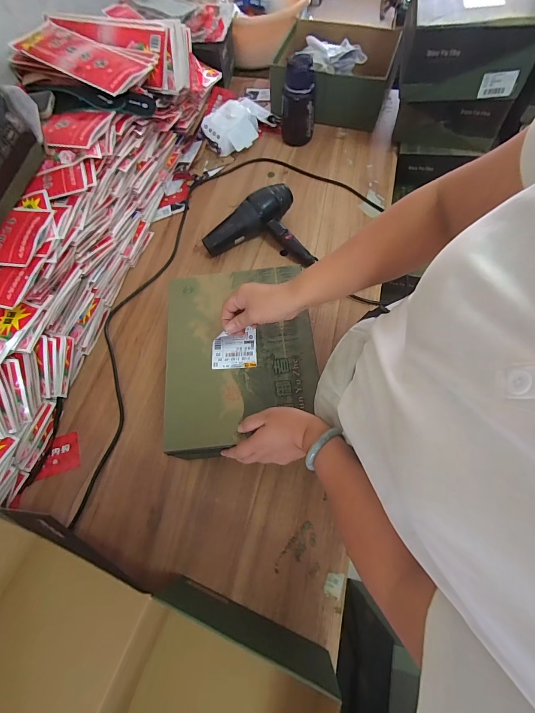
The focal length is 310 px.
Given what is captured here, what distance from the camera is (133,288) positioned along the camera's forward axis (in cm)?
75.0

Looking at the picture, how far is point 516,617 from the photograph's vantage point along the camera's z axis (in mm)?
138

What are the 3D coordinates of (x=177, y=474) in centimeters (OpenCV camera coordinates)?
(-16.5, 21.8, 57.8)

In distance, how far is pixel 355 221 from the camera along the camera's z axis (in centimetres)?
79.6

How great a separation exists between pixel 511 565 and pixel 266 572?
1.534ft

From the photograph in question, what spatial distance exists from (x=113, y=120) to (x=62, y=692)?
99.6cm

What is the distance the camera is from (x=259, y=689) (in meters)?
0.661

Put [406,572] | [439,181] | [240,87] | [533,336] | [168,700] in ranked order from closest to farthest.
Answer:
[533,336] < [406,572] < [439,181] < [168,700] < [240,87]

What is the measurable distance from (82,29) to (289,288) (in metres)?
0.835

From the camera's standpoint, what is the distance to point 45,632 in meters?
0.497

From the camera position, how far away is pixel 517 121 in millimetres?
772

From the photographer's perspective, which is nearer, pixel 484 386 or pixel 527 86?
pixel 484 386

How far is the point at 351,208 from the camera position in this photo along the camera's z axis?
824 mm

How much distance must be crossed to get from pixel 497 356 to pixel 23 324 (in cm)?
64.9

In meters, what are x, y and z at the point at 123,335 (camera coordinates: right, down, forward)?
(-0.322, -0.047, 0.697)

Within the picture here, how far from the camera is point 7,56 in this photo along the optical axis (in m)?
0.680

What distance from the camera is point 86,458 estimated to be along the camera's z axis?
0.598 m

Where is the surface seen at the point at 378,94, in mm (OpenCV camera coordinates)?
(446, -1054, 1259)

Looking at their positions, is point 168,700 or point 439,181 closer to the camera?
point 439,181

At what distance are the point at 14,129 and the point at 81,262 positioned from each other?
0.722 feet

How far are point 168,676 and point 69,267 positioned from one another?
0.771m

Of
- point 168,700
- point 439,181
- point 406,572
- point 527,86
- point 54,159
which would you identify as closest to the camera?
point 406,572

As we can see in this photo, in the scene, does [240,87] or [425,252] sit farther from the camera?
[240,87]
